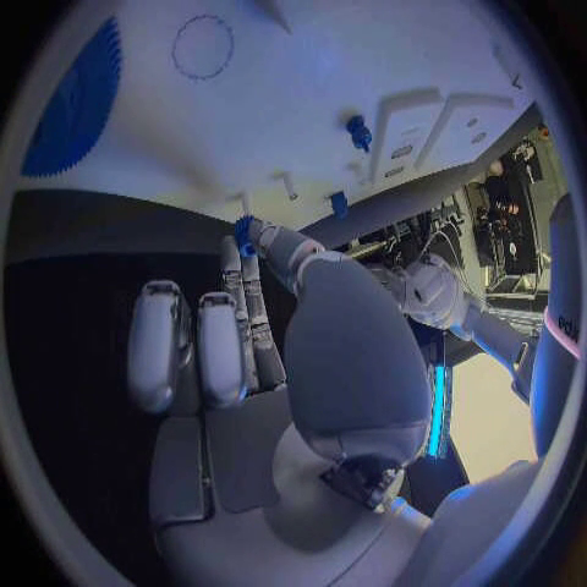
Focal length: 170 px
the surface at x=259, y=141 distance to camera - 88 millimetres
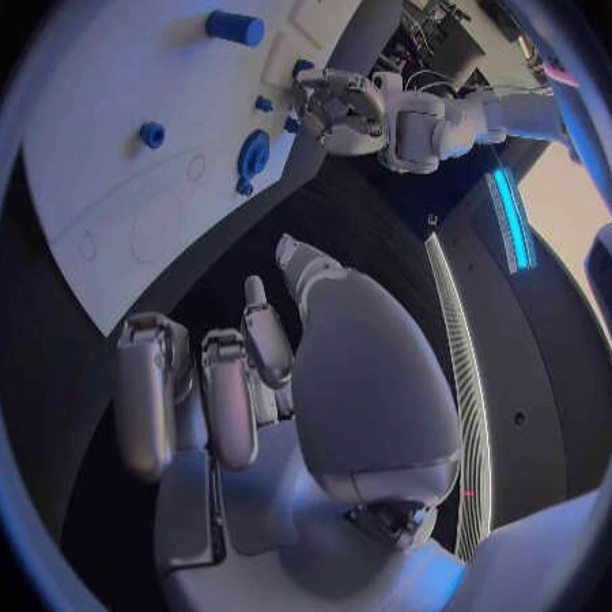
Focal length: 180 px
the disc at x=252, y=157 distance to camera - 210 millimetres
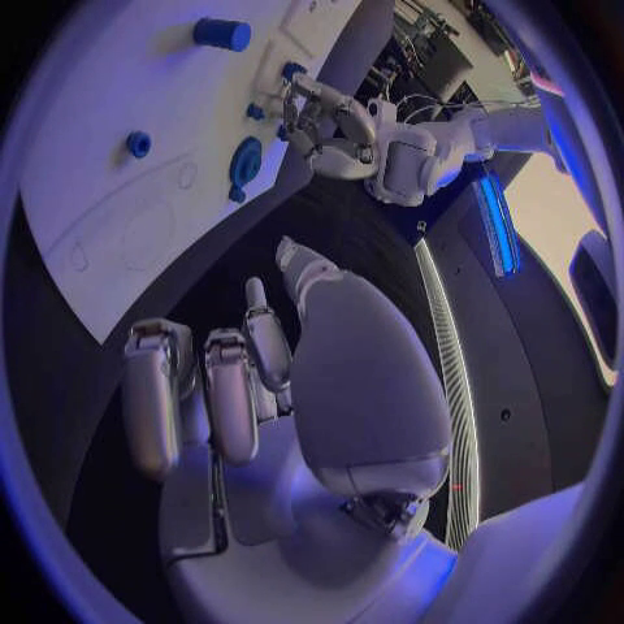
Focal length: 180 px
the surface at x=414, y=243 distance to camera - 2379 millimetres
